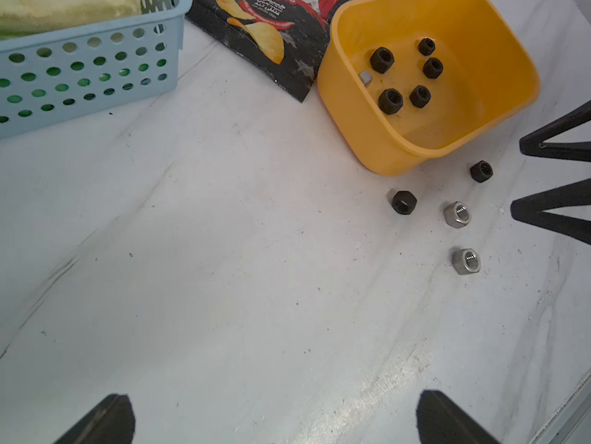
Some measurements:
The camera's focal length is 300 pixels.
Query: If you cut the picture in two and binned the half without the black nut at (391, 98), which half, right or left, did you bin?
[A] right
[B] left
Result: [B] left
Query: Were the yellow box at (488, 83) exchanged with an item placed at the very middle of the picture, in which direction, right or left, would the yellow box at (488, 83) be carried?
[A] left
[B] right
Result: [A] left
